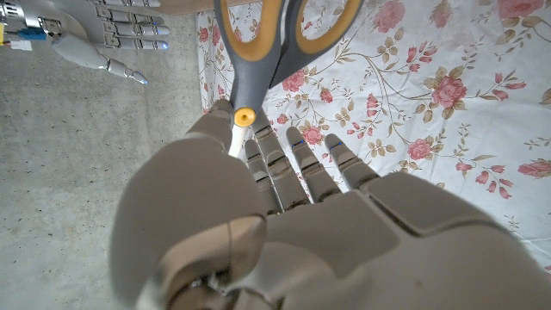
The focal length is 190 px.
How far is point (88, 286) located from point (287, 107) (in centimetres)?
105.2

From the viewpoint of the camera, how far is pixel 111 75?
0.70m

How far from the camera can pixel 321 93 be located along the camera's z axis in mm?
585

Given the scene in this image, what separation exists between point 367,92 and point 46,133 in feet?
3.19

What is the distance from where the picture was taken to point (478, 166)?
0.42 metres

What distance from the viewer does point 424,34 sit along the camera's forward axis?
429 mm

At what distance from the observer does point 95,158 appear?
28.37 inches

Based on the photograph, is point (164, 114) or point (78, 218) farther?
point (164, 114)

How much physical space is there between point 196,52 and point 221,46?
0.813ft

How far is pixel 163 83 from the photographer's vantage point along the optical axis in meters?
0.86

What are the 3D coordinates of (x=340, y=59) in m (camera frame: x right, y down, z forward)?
(0.193, -0.255, 0.534)

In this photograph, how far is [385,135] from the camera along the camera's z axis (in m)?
0.52

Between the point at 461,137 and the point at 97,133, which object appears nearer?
the point at 461,137

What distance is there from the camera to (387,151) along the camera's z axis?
526 millimetres

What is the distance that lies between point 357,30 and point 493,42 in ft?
0.86

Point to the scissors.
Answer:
(263,39)

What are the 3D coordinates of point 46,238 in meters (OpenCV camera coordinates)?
(-0.768, 0.247, 0.658)
